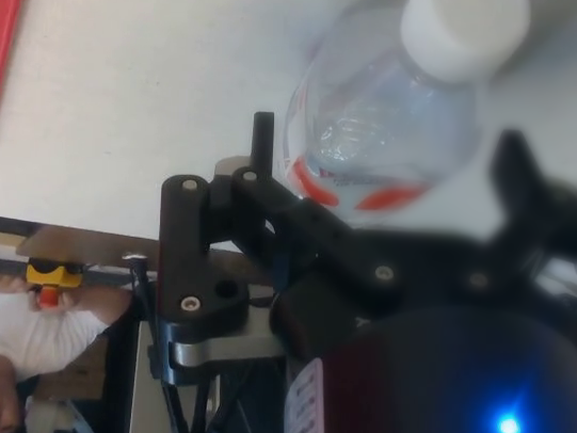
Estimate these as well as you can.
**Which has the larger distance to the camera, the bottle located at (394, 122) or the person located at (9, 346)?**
The person

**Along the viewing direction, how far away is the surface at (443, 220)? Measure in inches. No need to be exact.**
Around 21 inches

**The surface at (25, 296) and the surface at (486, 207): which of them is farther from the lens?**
The surface at (25, 296)

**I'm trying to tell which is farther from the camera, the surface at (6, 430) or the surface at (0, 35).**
The surface at (6, 430)

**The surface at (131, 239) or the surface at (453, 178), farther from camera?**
The surface at (131, 239)

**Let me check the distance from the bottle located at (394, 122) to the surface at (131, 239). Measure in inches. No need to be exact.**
Around 31 inches

